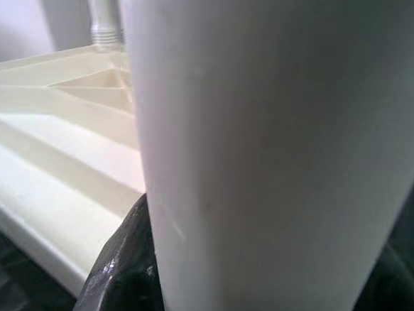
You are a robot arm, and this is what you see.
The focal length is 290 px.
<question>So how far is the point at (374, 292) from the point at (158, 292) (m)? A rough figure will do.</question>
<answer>0.05 m</answer>
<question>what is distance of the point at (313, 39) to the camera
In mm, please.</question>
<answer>40 mm</answer>
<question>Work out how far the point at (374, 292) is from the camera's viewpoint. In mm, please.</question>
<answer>60 mm</answer>
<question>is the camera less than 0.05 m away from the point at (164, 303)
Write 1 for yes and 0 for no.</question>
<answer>0</answer>
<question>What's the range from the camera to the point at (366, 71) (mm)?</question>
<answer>42 mm</answer>
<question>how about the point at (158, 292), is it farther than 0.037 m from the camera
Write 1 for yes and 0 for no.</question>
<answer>1</answer>
